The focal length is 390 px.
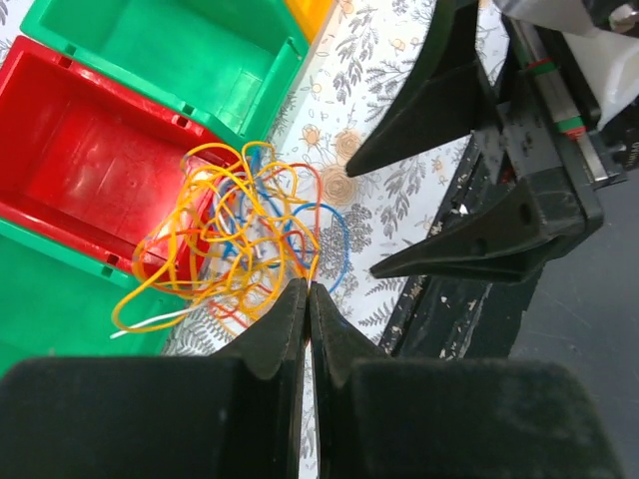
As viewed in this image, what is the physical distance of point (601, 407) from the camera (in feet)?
1.462

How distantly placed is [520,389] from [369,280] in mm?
366

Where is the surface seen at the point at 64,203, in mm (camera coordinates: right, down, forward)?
(-217, -35, 340)

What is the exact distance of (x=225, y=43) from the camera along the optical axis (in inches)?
14.40

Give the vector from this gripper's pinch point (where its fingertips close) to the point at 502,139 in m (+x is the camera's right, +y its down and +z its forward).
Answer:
(0.090, -0.066, 0.030)

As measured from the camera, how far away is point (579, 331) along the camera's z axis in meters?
0.440

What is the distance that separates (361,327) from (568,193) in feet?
0.955

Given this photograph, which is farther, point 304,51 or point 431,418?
point 304,51

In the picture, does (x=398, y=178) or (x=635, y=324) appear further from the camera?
(x=635, y=324)

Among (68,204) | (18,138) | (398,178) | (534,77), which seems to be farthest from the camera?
(398,178)

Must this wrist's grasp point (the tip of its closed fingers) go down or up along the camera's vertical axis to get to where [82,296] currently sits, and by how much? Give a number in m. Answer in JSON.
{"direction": "down", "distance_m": 0.030}

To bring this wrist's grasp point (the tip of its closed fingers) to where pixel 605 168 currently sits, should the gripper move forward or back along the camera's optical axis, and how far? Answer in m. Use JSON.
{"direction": "back", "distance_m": 0.024}

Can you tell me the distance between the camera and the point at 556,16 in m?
0.092

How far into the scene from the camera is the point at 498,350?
1.384 feet

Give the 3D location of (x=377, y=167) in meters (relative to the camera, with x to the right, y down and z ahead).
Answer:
(0.042, -0.048, 0.247)

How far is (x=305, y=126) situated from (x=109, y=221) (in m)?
0.201

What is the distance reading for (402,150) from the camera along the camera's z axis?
23.5 centimetres

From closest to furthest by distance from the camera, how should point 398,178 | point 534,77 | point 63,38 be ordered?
point 534,77 → point 63,38 → point 398,178

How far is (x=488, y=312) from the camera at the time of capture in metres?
0.419

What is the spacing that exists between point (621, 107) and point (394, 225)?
0.908 ft

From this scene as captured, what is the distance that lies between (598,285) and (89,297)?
0.537 meters

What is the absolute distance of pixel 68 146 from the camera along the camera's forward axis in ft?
1.121

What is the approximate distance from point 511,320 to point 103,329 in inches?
16.22

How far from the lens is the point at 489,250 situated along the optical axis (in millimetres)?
158

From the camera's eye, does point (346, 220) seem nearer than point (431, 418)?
No

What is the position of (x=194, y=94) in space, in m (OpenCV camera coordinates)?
(-0.109, -0.138, 0.361)

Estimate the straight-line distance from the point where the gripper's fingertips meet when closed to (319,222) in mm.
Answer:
239
